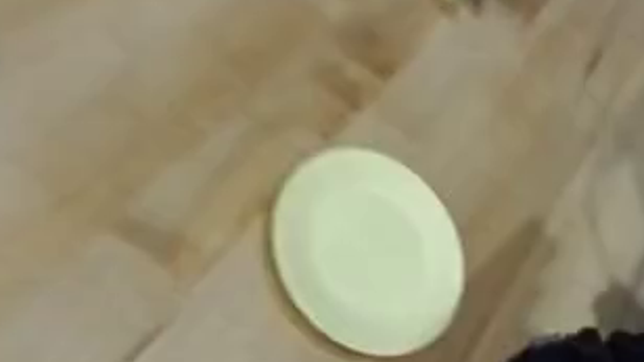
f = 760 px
(1) how wide the cream plate near 369,250 is? Use a full sentence.
Solution: The cream plate near 369,250 is roughly 11.6 cm across.
(2) Please report the distance between the lens and the cream plate near 369,250. Use a full sentence.
Solution: From where the picture was taken, the cream plate near 369,250 is about 40.4 cm away.
